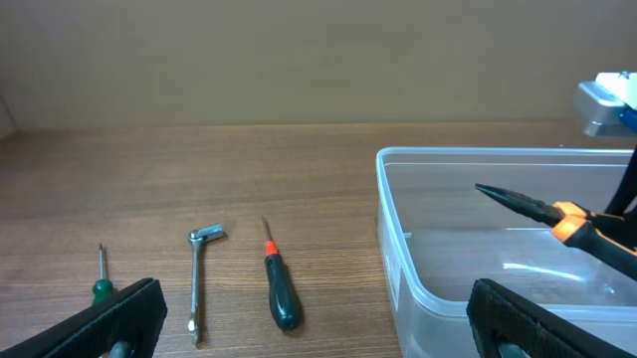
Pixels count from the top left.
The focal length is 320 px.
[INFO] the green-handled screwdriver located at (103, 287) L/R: Left
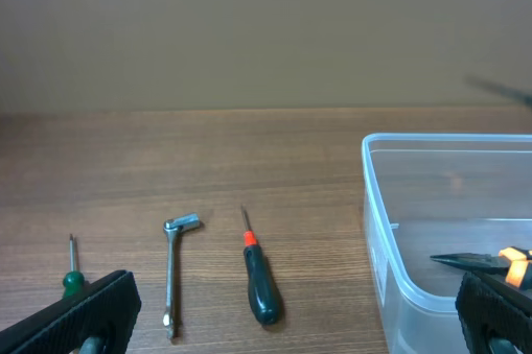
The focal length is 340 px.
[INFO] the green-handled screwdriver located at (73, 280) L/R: Left
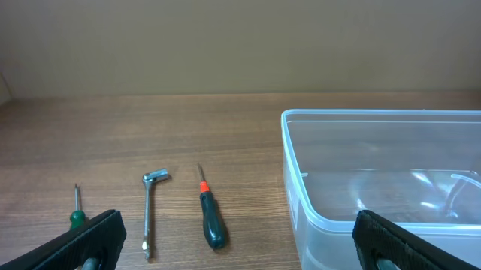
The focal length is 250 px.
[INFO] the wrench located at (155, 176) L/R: Left
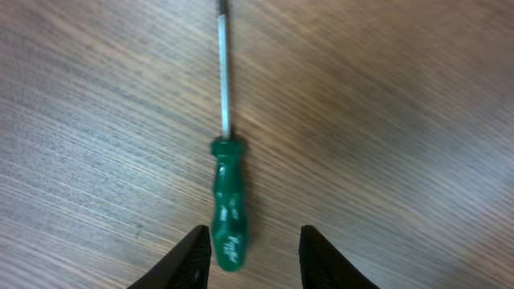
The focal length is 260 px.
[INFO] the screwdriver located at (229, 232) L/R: Left
